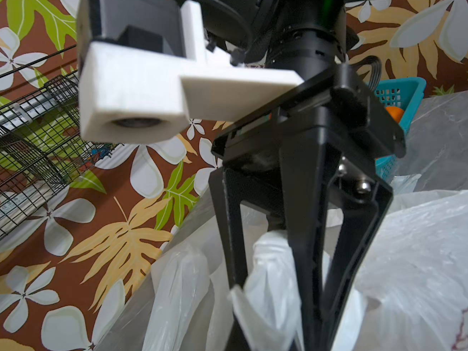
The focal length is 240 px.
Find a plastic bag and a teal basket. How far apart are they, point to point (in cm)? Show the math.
Plastic bag: at (183, 284), depth ≈ 28.5 cm
Teal basket: at (401, 93), depth ≈ 50.3 cm
Difference across the image ≈ 47.3 cm
Depth difference = 50.3 − 28.5 = 21.8 cm
Straight-line distance = √(difference across the image² + depth difference²) = √(47.3² + 21.8²) = 52.1 cm
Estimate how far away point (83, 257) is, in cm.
48.4
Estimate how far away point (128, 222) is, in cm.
56.2
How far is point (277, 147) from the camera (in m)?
0.110
